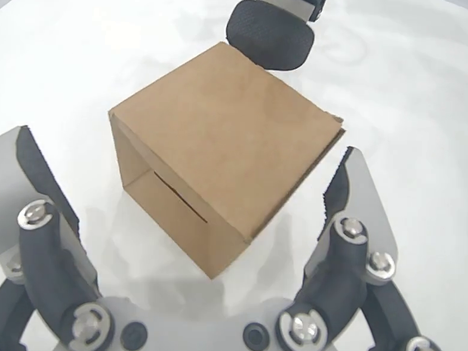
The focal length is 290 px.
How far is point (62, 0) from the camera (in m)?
0.304
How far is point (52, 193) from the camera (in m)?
0.087
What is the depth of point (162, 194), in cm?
14.9
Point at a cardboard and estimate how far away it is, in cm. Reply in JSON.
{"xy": [214, 144], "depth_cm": 12.1}
